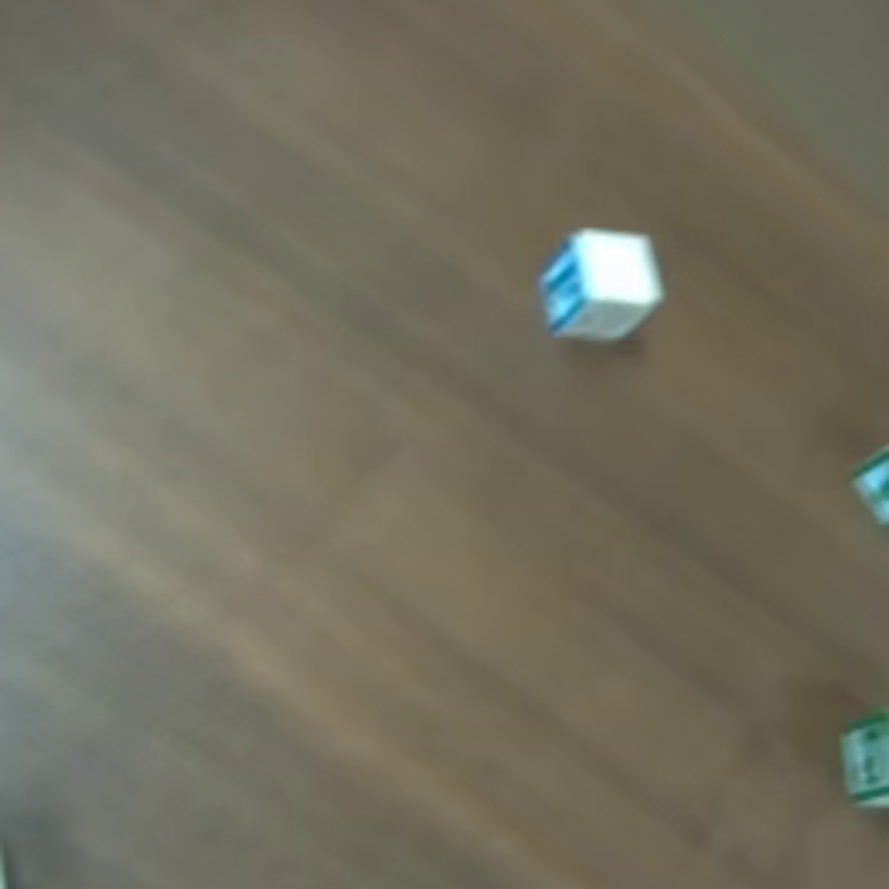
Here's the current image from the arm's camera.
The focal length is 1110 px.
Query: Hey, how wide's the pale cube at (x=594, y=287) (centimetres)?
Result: 4.4
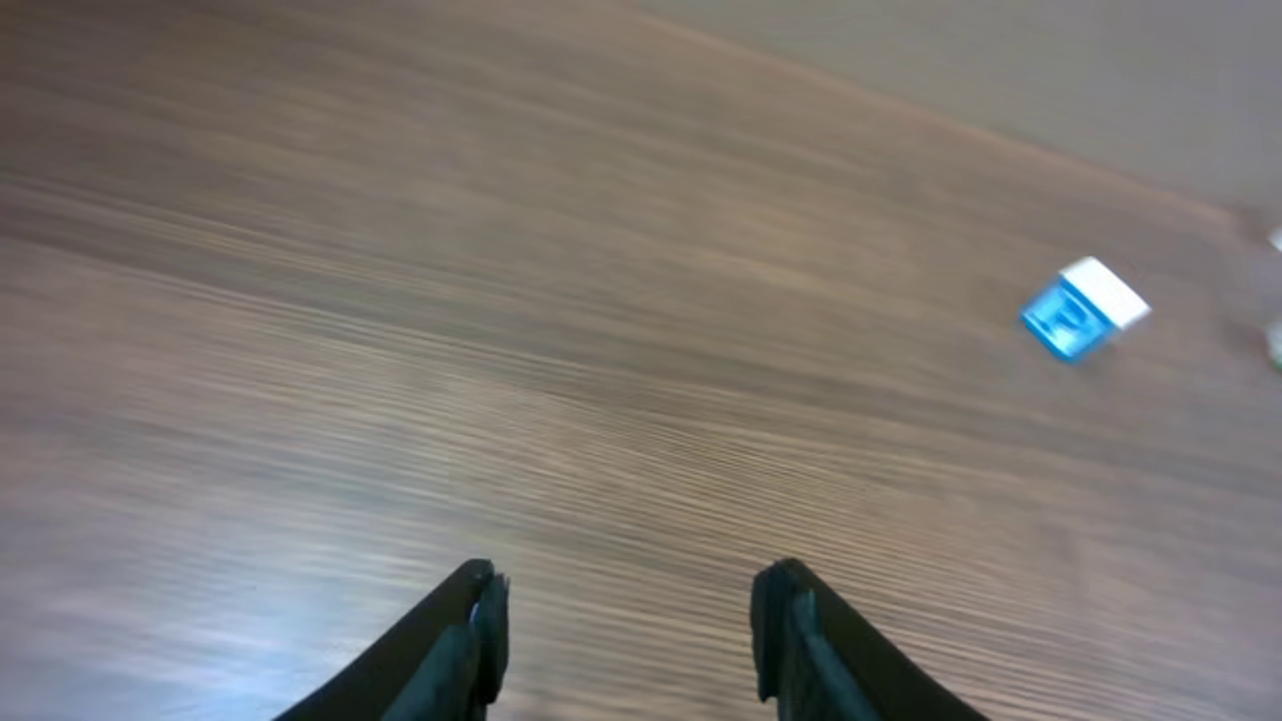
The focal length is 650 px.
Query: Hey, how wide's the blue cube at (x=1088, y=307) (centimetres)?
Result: 4.1
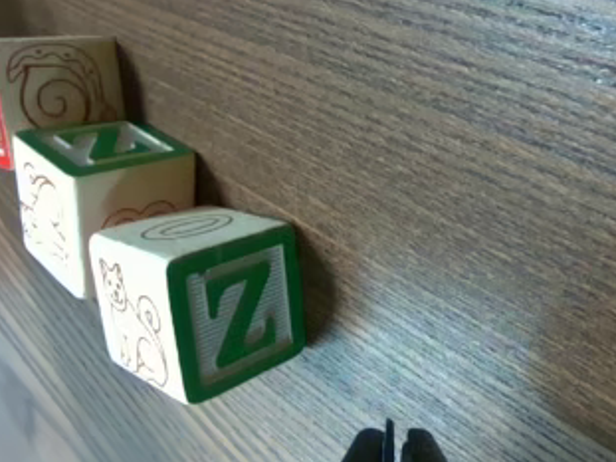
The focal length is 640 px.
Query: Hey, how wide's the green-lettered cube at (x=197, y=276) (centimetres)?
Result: 4.0
